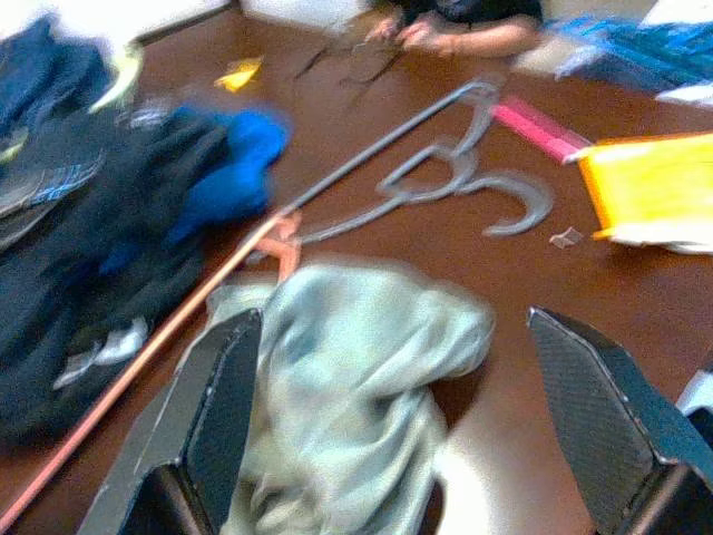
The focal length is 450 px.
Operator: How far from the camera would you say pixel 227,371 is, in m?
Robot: Estimated at 0.086 meters.
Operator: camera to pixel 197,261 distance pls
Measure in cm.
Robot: That's 40.6 centimeters.
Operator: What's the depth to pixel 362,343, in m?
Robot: Pixel 362,343 sits about 0.240 meters away.
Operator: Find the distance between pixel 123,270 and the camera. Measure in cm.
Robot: Around 36.7 centimeters.
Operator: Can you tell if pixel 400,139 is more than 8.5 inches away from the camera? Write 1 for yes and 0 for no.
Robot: 1
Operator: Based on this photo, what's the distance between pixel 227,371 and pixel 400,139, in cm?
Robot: They're about 46.4 centimeters apart.
